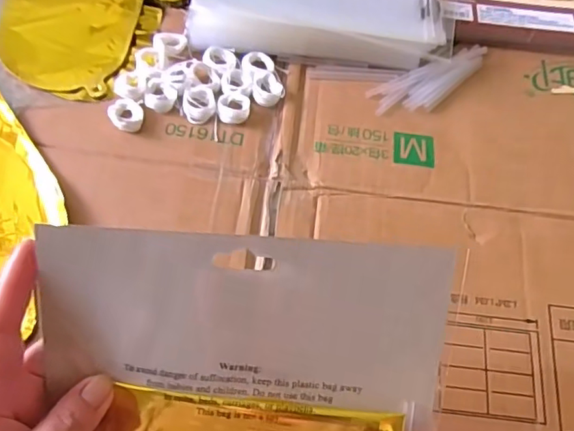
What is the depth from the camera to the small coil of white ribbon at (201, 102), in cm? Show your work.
Edges: (200, 84), (200, 124)
Physical size parallel to the image plane ≈ 3.3 cm
Apparent size = 124 − 84 = 40 px
Focal length ≈ 530 px
Depth = focal length × physical size / apparent size = 530 × 3.3 / 40 = 43.7 cm
